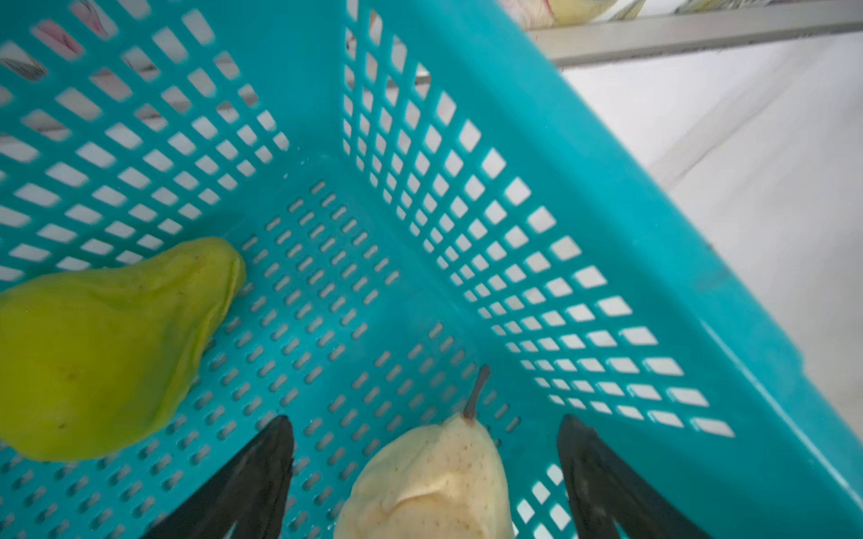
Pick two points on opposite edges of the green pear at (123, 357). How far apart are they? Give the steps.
Physical size: about 6.0 cm
Edges: (103, 269), (142, 439)
Apparent size = sqrt((142 - 103)^2 + (439 - 269)^2) = 174 px
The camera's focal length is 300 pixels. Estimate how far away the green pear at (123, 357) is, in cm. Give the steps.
Depth = focal length * physical size / apparent size = 300 * 6.0 / 174 = 10.3 cm
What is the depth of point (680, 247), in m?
0.071
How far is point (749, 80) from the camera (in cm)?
21.0
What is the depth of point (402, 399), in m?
0.158
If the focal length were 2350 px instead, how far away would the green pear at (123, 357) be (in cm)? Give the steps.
Depth = focal length * physical size / apparent size = 2350 * 6.0 / 174 = 81.0 cm
